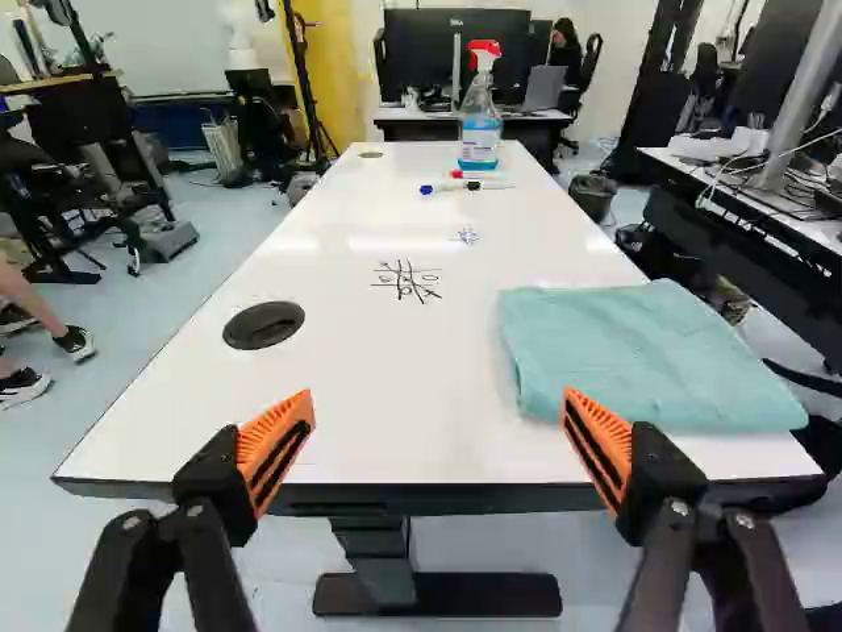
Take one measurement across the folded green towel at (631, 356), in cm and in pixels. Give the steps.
Real span ≈ 23.6 cm
Edge pixels: (509, 356), (757, 356)
Apparent span = 757 − 509 = 248 px
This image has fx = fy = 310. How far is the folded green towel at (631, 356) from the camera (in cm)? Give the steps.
Depth = focal length × real span / apparent span = 310 × 23.6 / 248 = 29.5 cm
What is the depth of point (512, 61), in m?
1.66
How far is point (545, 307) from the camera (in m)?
0.37
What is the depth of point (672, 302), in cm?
35.7
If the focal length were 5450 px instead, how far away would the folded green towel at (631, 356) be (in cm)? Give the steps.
Depth = focal length × real span / apparent span = 5450 × 23.6 / 248 = 518.6 cm
